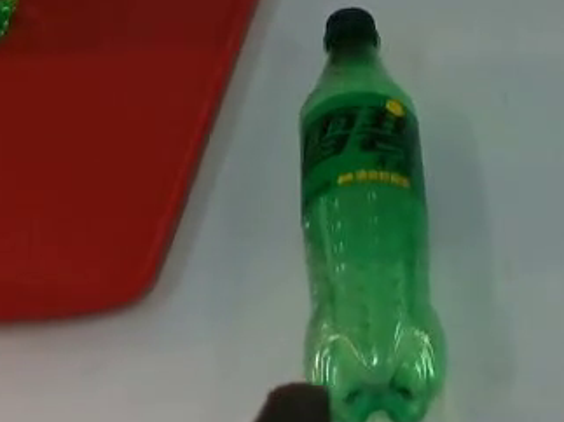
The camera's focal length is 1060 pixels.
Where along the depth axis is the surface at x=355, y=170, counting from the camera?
0.495 m
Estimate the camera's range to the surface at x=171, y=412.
0.495 m
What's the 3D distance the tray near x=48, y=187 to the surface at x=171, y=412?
0.158 m
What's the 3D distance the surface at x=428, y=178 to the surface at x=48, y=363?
0.211 m
